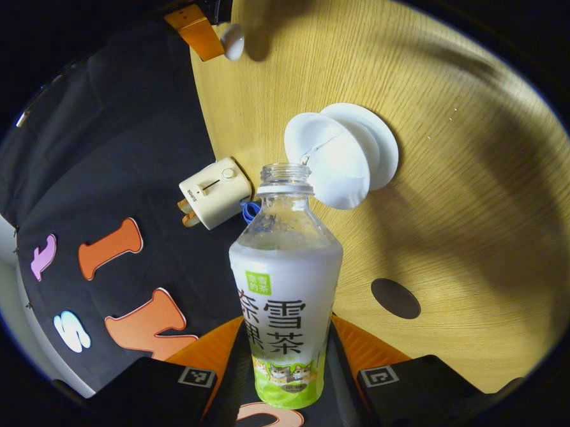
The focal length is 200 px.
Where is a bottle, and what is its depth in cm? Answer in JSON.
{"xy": [286, 249], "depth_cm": 9.0}
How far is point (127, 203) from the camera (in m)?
0.638
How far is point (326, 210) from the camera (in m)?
0.340
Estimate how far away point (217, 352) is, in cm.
9.4
